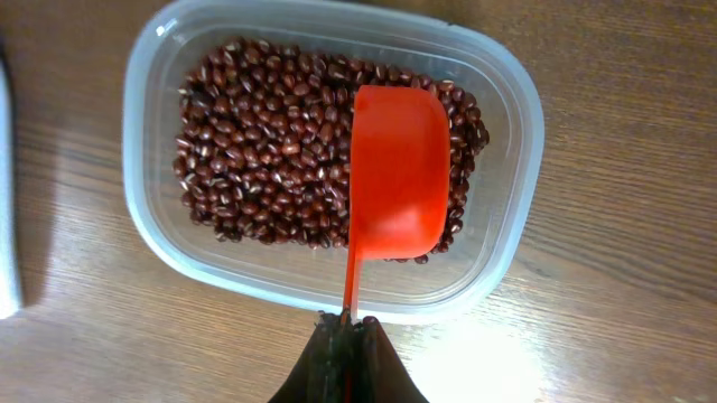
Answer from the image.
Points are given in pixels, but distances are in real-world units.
- direct distance the spot at (x=68, y=140)–the spot at (x=623, y=369): 14.8 in
- the spot at (x=168, y=293) to the spot at (x=630, y=82) straight line: 11.9 in
- the spot at (x=584, y=171) camera depth: 7.8 in
- the spot at (x=630, y=82) depth: 7.3 in
- Euclidean distance the spot at (x=560, y=334) to the spot at (x=584, y=171): 3.9 in
